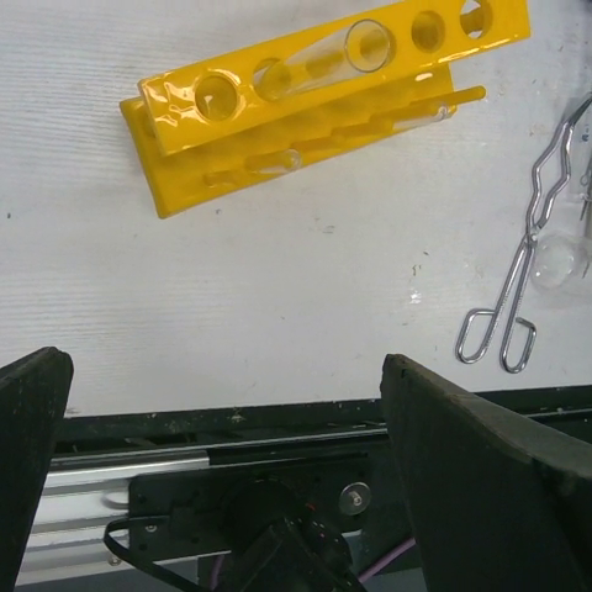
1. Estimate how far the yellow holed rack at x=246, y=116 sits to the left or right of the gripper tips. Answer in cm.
0.6 right
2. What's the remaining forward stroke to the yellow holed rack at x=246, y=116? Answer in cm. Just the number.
16.9
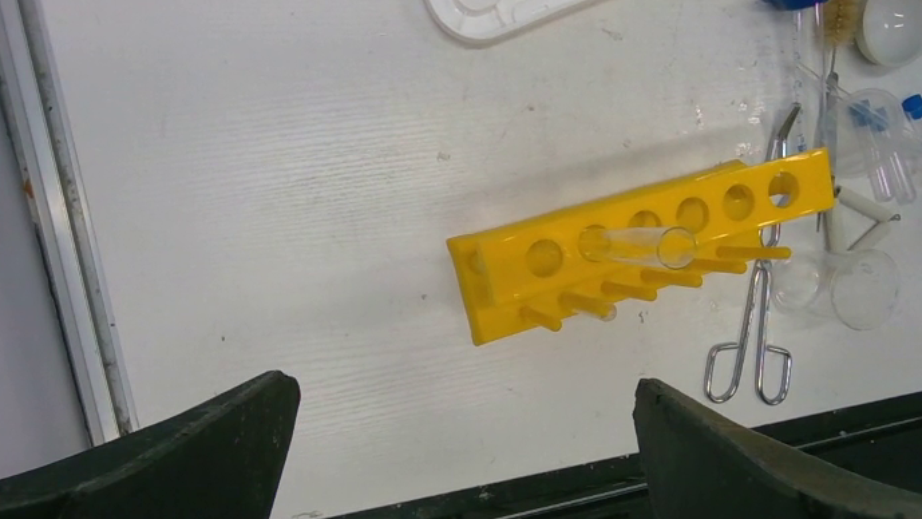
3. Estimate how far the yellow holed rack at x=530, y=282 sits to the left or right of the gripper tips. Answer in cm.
3.1 right
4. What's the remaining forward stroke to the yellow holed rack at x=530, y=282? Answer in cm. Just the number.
14.7
